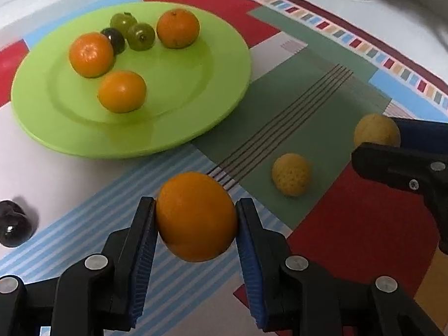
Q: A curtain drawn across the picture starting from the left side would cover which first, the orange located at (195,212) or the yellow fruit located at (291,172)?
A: the orange
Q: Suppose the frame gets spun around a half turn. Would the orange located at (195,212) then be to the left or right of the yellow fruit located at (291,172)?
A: right
